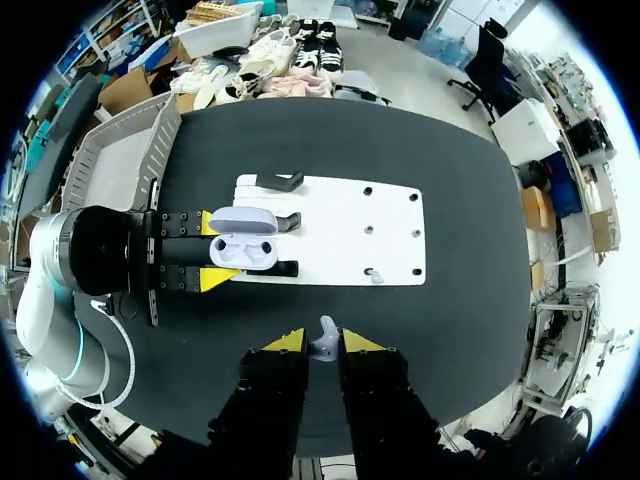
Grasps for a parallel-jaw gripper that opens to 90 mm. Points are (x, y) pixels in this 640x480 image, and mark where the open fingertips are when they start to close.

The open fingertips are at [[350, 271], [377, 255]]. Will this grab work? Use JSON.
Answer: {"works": false, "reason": "misses"}

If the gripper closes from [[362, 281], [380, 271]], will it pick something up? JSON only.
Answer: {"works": true}

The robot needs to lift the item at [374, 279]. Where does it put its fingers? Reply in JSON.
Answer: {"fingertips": [[361, 281], [382, 271]]}

